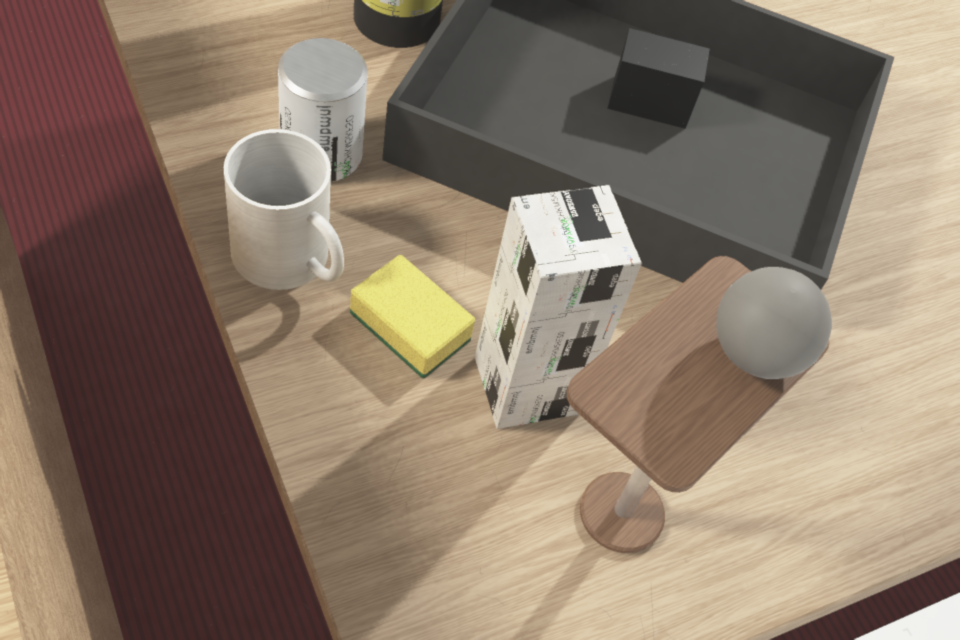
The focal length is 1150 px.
Given the spot at pixel (324, 229) and the block located at (658, 78), the farther one from the lens is the block located at (658, 78).
The range from the camera to the sponge located at (411, 316) is ninety-two centimetres.
The distance of the spot at pixel (439, 309) from the box located at (552, 300) is about eighteen centimetres.
The vector from the spot at pixel (568, 153) to the block located at (658, 78) has a length of eleven centimetres.
